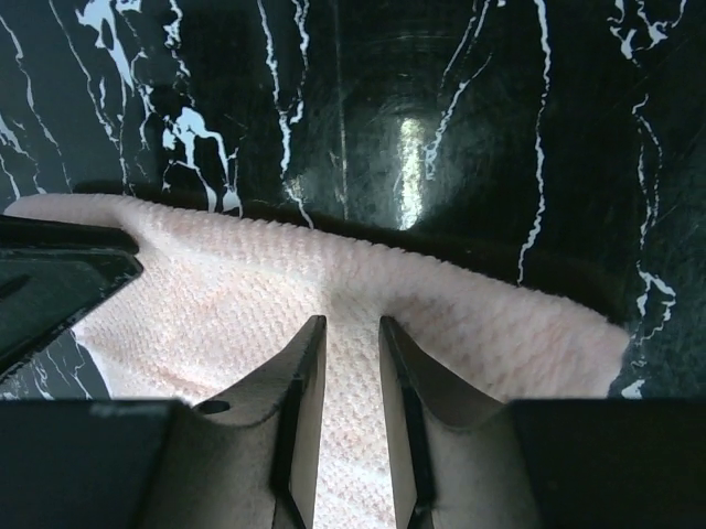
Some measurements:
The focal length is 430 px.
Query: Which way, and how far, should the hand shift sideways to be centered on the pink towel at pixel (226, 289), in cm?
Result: That's 5.0 cm to the left.
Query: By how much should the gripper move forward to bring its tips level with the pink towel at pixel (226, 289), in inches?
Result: Approximately 0.9 in.
